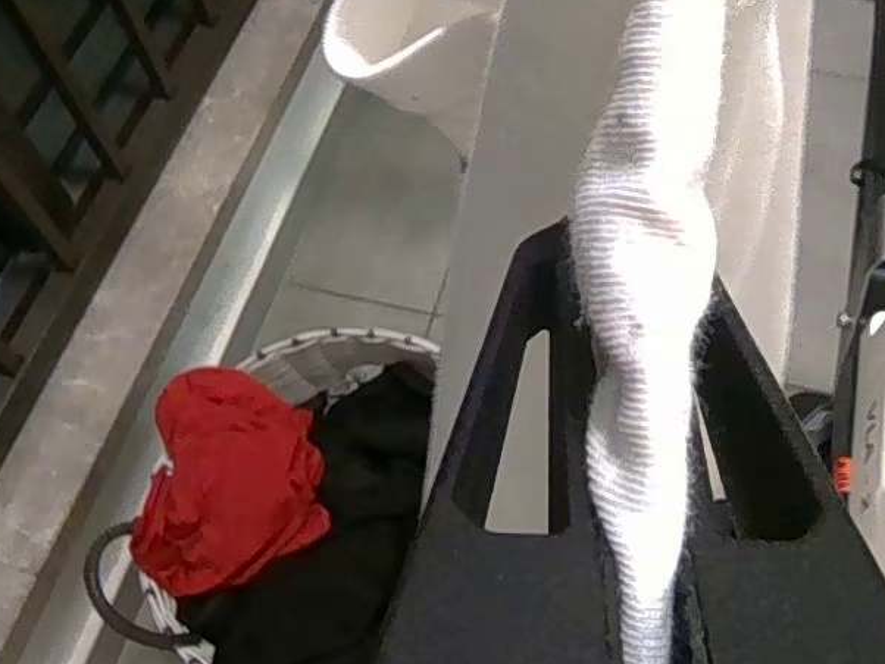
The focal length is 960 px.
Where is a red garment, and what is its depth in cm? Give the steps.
Pixel: (235, 511)
Opposite edges: (220, 588), (258, 382)
Span in the image = √((258 − 220)² + (588 − 382)²) = 209 px
Physical span ≈ 18.3 cm
Distance from the camera = focal length × physical span ÷ span in the image = 960 × 18.3 ÷ 209 = 84.1 cm
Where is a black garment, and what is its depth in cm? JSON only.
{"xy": [288, 626], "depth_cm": 82.6}
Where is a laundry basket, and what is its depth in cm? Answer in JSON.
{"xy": [321, 362], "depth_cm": 96.5}
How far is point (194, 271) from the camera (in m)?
1.05
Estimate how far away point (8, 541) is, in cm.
89.6
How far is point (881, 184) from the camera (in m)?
0.61
